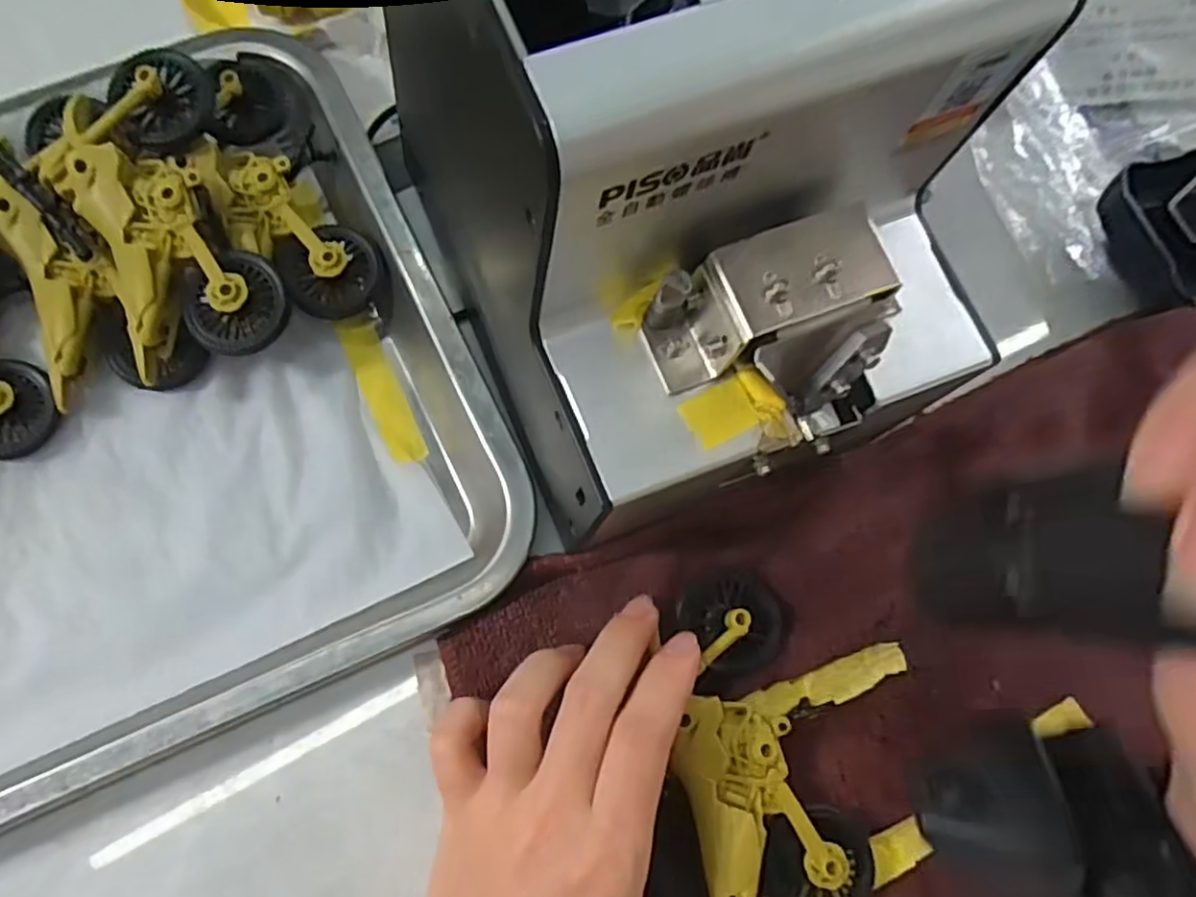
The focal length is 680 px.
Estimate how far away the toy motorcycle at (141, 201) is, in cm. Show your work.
Edges: (117, 69), (259, 351)
Real span ≈ 11.8 cm
Span in the image = √((259 - 117)² + (351 - 69)²) = 316 px
Depth = focal length × real span / span in the image = 680 × 11.8 / 316 = 25.4 cm
